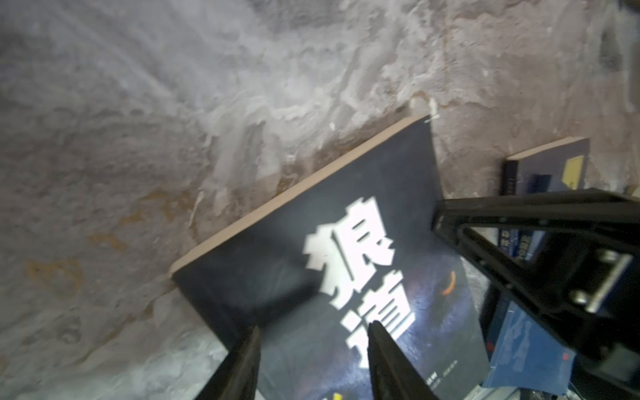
Operator: Suppose a person claims the black wolf-eye book seen at (336, 259) is closer to the lens than the yellow label seen at (574, 163). Is that person wrong or right? Format: JSON
Robot: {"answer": "right"}
Operator: If the photo were rotated 180 degrees, which side of the black wolf-eye book seen at (336, 259) would the yellow label seen at (574, 163) be on, left or right? Format: JSON
Robot: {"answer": "left"}
Operator: Suppose someone pokes the yellow label seen at (574, 163) so it slides left in the picture; does it go away from the centre or toward the centre of the frame? Format: JSON
Robot: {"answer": "toward the centre"}
Operator: If the camera may only move in a straight line, which of the black wolf-eye book seen at (336, 259) or the yellow label seen at (574, 163) is the shorter trip to bump? Format: JSON
Robot: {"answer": "the black wolf-eye book"}
Operator: If you read the image row by row starting at the bottom edge, which of the black wolf-eye book seen at (336, 259) or the yellow label seen at (574, 163) comes up first? Format: JSON
Robot: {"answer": "the black wolf-eye book"}
